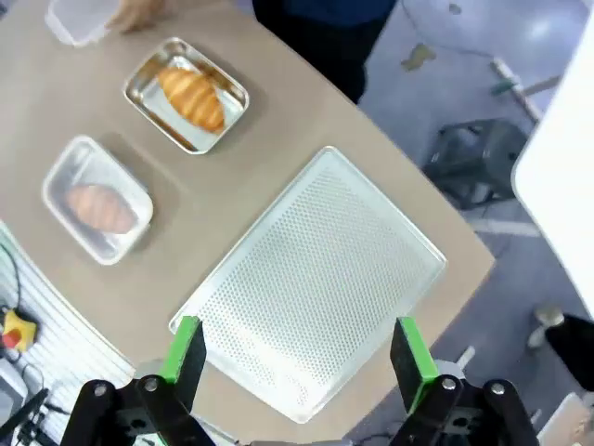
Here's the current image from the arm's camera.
the surface at (x=125, y=228) ↔ the bread near (x=97, y=207) distance	5.9 cm
the bread near (x=97, y=207) compared to the surface at (x=517, y=210), nearer	the bread near (x=97, y=207)
the surface at (x=462, y=321) depth (from camera)	158.7 cm
farther target (the surface at (x=454, y=266), the surface at (x=125, y=228))	the surface at (x=454, y=266)
the surface at (x=517, y=210) / the surface at (x=251, y=416) distance	170.2 cm
the surface at (x=251, y=416) observed depth	55.6 cm
range to the surface at (x=293, y=362)	55.5 cm
